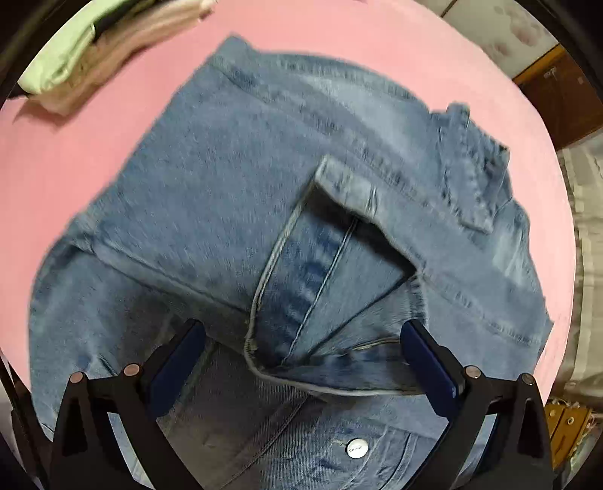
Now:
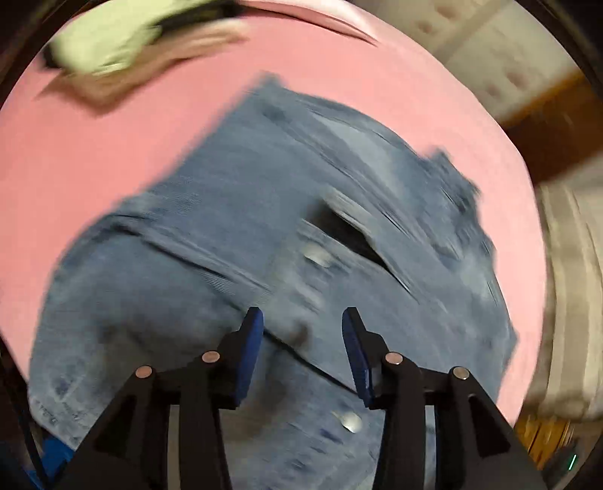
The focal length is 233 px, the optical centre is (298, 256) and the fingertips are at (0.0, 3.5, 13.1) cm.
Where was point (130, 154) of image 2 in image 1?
[84, 161]
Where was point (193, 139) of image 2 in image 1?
[146, 129]
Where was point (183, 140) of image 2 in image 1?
[139, 133]
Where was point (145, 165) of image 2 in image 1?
[102, 170]
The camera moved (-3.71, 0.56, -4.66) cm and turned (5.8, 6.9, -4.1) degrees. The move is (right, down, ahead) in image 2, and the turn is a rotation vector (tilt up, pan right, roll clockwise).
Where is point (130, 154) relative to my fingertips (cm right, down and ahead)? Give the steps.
Match in image 1: (84, 161)
Lens distortion: too large to triangulate
Estimated depth: about 15.7 cm
Right of the camera: about -15.6 cm
Down from the camera: about -9.4 cm
From the fingertips = (right, down, depth) - fingertips = (-15.6, -9.4, 15.7) - (0.0, 3.5, 13.1) = (-15.6, -12.9, 2.6) cm
Between the fingers? no
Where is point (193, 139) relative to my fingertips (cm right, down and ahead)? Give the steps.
Match in image 1: (146, 129)
Lens distortion: too large to triangulate
Estimated depth: about 18.1 cm
Right of the camera: about -9.8 cm
Down from the camera: about -10.9 cm
From the fingertips = (right, down, depth) - fingertips = (-9.8, -10.9, 18.1) - (0.0, 3.5, 13.1) = (-9.8, -14.4, 5.0) cm
Between the fingers? no
